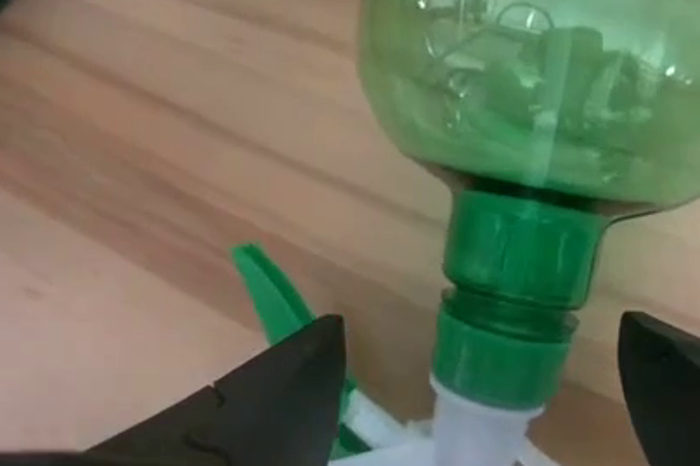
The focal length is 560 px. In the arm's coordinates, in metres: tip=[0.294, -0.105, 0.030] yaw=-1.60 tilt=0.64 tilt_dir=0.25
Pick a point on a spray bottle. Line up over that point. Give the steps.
Spray bottle: at (593, 54)
Where the gripper would land: (488, 338)
Error right in the image ≈ 0.022 m
Error up in the image ≈ 0.045 m
Image right, in the arm's axes = (cos(yaw), sin(yaw)) = (cos(-1.60), sin(-1.60)) = (-0.029, -1.000)
Image up, in the arm's axes = (-sin(yaw), cos(yaw)) = (1.000, -0.029)
Move = error right × image right + error up × image up = 0.022 × (-0.029, -1.000) + 0.045 × (1.000, -0.029) = (0.044, -0.023) m
Goal = tip + move = (0.294, -0.105) + (0.044, -0.023) = (0.338, -0.128) m
Length of the move = √(0.044² + (-0.023)²) = 0.050 m
Lined up before moving (within 0.02 m)? 0.050 ≥ 0.02, so no
